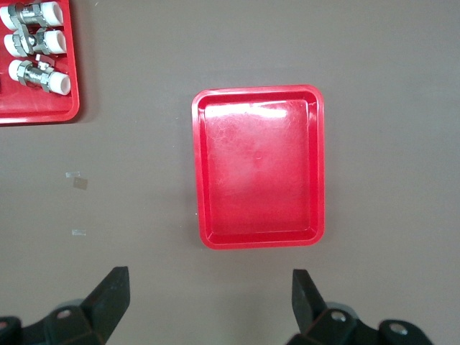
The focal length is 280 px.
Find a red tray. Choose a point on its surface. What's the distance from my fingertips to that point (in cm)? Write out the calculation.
Where the fingertips would meet: at (213, 274), depth ≈ 16.4 cm
Red tray: at (259, 136), depth ≈ 59.0 cm
Forward = object depth - fingertip depth = 59.0 - 16.4 = 42.6 cm
Right of the fingertips ≈ 7.0 cm
Down from the fingertips ≈ -13.9 cm
Distance = sqrt(forward^2 + right^2 + down^2) = sqrt(42.6^2 + 7.0^2 + (-13.9)^2) = 45.4 cm
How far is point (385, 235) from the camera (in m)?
0.616
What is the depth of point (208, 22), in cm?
56.3
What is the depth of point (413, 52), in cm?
56.7
